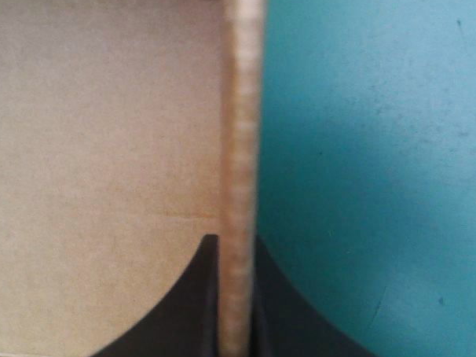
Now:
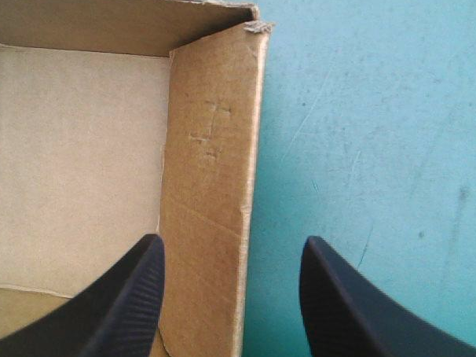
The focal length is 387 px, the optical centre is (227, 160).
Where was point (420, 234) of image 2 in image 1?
[440, 300]
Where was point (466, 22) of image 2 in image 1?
out of view
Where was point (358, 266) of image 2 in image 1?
[370, 323]
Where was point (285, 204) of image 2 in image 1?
[300, 248]
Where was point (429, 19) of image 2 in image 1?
[456, 71]
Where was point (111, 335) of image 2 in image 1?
on the gripper
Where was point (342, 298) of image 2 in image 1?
on the gripper
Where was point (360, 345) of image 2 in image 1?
on the gripper
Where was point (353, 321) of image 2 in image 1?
on the gripper
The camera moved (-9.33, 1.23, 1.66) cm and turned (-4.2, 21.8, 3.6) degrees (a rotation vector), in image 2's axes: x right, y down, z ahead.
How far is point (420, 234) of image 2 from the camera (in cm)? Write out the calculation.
Same point in image 1: (440, 300)
Lens distortion: small
Without the rotation = (440, 300) rotated by (4.2, -21.8, -3.6) degrees = (278, 247)
Parallax in x = 278 - 420 = -142 px
Pixels from centre = 278 - 227 = 51 px
Depth = (focal length · move right - pixels from centre · move ahead) / parallax = (387 · (-9.33) - 51 · 1.66) / (-142) = (-3610.71 - 84.66) / (-142) = -3695.37 / (-142) = 26.0 cm
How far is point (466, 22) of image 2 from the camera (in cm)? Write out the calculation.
Same point in image 1: out of view, so can't triangulate
Depth by eye ≈ 25.2 cm
